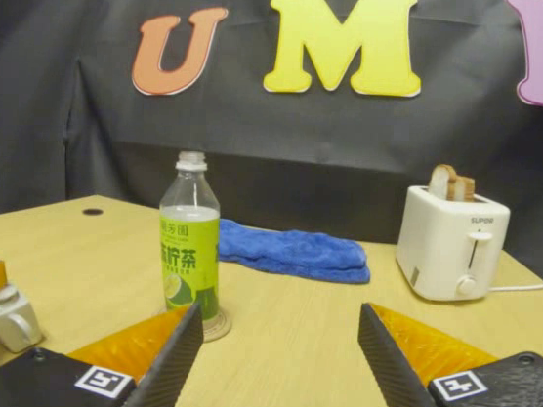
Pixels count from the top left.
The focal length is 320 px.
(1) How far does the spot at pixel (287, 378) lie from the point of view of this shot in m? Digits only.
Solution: 0.259
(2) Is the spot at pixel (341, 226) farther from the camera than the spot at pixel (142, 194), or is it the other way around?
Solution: spot at pixel (142, 194)
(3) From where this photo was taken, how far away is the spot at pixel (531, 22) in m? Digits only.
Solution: 0.381
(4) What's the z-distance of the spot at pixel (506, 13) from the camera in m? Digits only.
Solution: 0.414
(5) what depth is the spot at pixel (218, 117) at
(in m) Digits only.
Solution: 0.741
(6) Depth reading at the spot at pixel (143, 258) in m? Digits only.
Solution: 0.524
